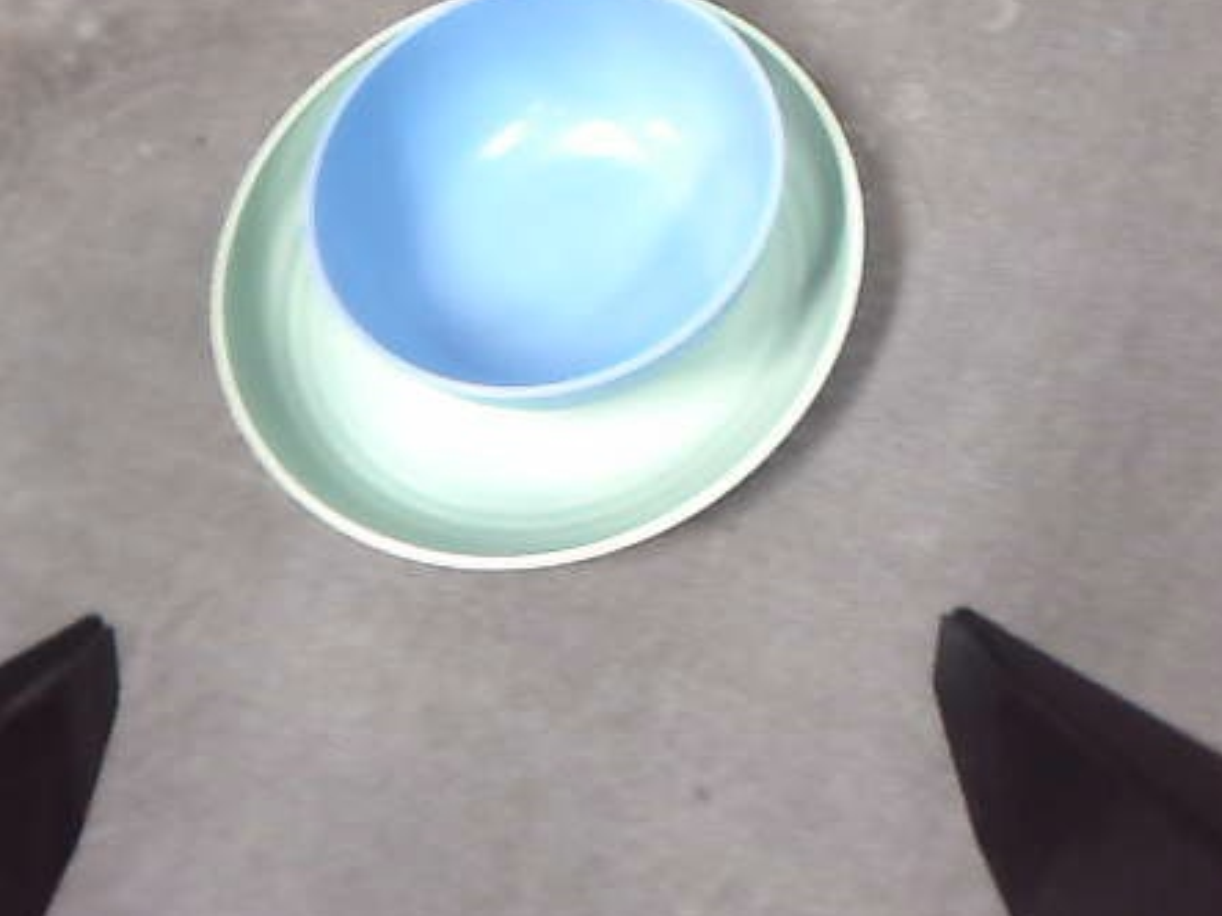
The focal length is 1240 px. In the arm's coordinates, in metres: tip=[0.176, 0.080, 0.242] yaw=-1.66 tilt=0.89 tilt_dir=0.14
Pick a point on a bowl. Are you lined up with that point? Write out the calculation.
Bowl: at (544, 186)
Spot straight below the gripper: (765, 874)
Offset right in the image ≈ -0.053 m
Offset up in the image ≈ 0.210 m
Image right, in the arm's axes = (cos(yaw), sin(yaw)) = (cos(-1.66), sin(-1.66)) = (-0.089, -0.996)
Image up, in the arm's axes = (-sin(yaw), cos(yaw)) = (0.996, -0.089)
Move = offset right * image right + offset up * image up = -0.053 * (-0.089, -0.996) + 0.210 * (0.996, -0.089) = (0.214, 0.034) m
Target = tip + move = (0.176, 0.080) + (0.214, 0.034) = (0.390, 0.114) m
Length of the move = sqrt(0.214^2 + 0.034^2) = 0.217 m
Lined up (within 0.02 m)? 0.217 >= 0.02, so no
